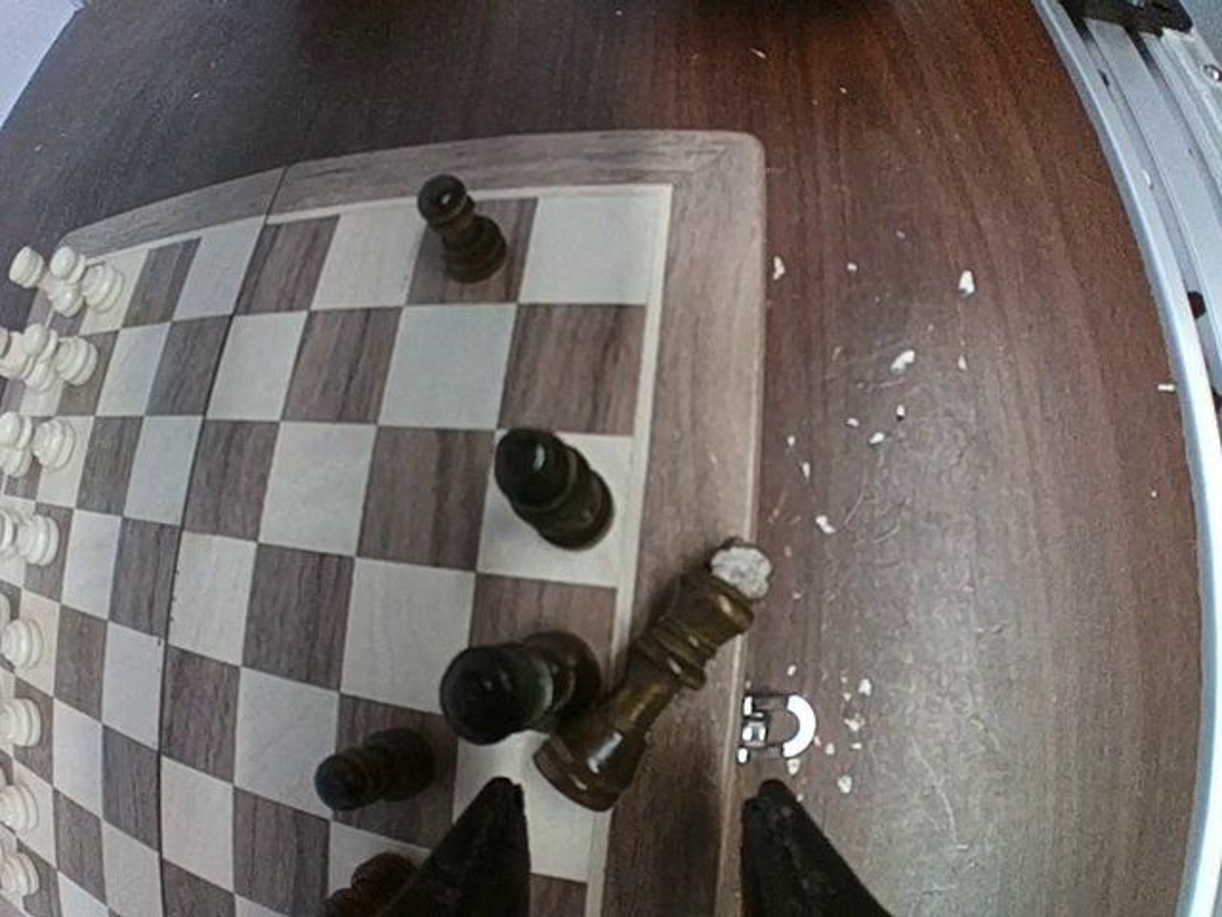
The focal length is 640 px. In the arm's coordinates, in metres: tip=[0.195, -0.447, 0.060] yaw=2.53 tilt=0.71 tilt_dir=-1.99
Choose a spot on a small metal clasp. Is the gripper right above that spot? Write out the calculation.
Small metal clasp: at (779, 723)
Going straight down, the gripper lands at: (653, 783)
Error right in the image ≈ 0.025 m
Error up in the image ≈ 0.009 m
Image right, in the arm's axes = (cos(yaw), sin(yaw)) = (cos(2.53), sin(2.53)) = (-0.819, 0.574)
Image up, in the arm's axes = (-sin(yaw), cos(yaw)) = (-0.574, -0.819)
Move = error right × image right + error up × image up = 0.025 × (-0.819, 0.574) + 0.009 × (-0.574, -0.819) = (-0.026, 0.007) m
Target = tip + move = (0.195, -0.447) + (-0.026, 0.007) = (0.169, -0.440) m
Distance to move = √((-0.026)² + 0.007²) = 0.027 m
Lined up (within 0.02 m)? 0.027 ≥ 0.02, so no
